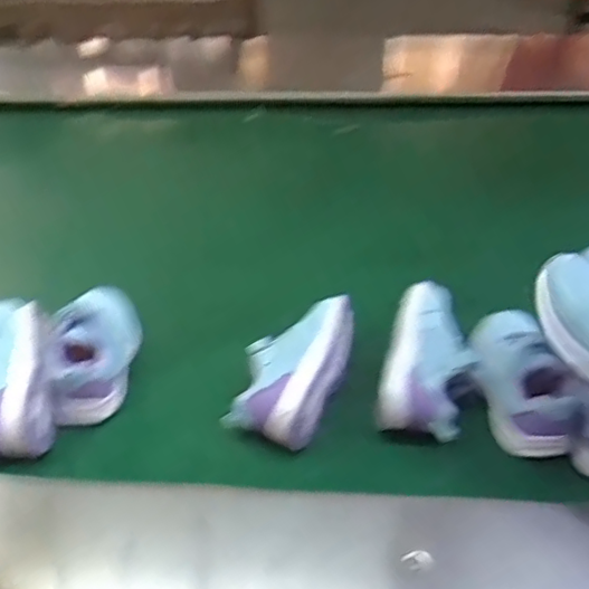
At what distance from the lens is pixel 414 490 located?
61.6 centimetres

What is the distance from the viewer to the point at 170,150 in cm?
122.9

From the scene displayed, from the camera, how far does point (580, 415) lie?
1.936 ft

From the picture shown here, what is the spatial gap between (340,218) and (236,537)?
0.837m

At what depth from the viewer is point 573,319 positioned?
528mm

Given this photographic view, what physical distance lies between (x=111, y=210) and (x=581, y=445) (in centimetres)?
92.7

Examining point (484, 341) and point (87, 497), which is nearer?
point (87, 497)

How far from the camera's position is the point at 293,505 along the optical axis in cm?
53.1

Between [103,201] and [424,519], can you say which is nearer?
[424,519]

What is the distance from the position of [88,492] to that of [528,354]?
409 millimetres

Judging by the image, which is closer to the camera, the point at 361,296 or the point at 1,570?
the point at 1,570

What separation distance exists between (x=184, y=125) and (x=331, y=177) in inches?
10.86

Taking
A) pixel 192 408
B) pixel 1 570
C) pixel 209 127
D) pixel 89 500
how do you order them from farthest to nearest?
pixel 209 127 > pixel 192 408 > pixel 89 500 > pixel 1 570

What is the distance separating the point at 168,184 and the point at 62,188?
0.623 ft

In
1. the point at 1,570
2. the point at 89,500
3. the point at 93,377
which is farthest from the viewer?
the point at 93,377

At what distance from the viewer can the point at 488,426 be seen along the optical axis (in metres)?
0.638

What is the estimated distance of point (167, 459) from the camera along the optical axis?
2.205ft

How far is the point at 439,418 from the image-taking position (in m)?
0.601

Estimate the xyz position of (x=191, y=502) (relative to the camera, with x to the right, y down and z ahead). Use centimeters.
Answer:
(-8.5, 17.1, 52.7)

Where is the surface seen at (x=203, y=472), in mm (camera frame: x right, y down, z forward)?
(-93, 182, 662)

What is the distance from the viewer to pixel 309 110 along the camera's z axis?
1298mm

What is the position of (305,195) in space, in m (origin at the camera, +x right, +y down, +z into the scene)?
(0.017, -0.175, 1.266)

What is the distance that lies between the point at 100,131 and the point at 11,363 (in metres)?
0.685
